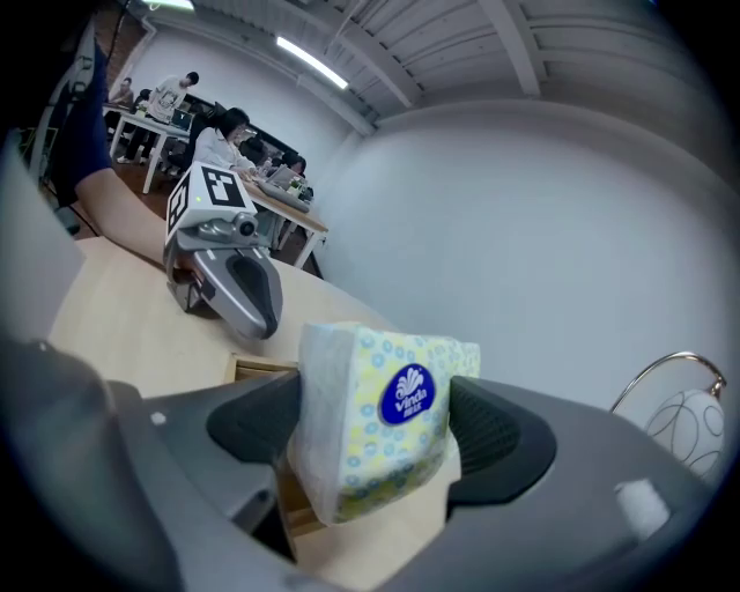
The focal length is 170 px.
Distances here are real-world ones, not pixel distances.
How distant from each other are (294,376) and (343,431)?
3.7 centimetres

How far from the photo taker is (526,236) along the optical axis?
798mm

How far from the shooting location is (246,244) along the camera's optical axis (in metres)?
0.181

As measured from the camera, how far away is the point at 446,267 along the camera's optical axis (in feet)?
3.750

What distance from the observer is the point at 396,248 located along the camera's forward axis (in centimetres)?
156.0

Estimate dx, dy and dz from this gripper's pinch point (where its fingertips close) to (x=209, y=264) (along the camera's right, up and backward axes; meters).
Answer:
(-0.141, 0.078, -0.019)

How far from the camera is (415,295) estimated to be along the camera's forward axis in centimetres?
127.0

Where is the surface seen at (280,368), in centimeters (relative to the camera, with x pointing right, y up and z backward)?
(-7.5, -6.3, -12.7)

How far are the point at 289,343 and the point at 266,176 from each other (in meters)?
1.927

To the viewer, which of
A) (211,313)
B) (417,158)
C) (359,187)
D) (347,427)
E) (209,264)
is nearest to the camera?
(347,427)

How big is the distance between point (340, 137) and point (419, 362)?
4840 millimetres

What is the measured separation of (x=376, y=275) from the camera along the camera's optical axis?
64.23 inches

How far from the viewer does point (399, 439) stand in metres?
0.061

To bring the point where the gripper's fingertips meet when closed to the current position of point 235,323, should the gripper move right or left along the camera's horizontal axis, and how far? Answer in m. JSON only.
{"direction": "left", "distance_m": 0.117}

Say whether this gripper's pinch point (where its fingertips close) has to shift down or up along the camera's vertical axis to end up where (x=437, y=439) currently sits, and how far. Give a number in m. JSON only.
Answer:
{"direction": "down", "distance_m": 0.023}

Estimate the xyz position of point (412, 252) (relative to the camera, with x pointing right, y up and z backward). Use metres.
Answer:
(0.340, 0.323, -1.409)

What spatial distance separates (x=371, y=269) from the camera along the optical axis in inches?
66.85

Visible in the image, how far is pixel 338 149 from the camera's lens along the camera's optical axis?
338.1 cm

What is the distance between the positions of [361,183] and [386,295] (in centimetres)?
200.9

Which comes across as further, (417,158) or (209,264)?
(417,158)

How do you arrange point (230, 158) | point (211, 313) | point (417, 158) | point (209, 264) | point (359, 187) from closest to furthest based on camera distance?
point (209, 264) → point (211, 313) → point (230, 158) → point (417, 158) → point (359, 187)

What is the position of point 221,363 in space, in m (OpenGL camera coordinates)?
(-0.169, -0.081, -0.152)

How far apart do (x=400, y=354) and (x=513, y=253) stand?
115.3 cm

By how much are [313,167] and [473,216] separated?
3.893m

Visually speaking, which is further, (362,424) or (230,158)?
(230,158)

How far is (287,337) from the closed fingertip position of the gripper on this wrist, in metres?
0.202
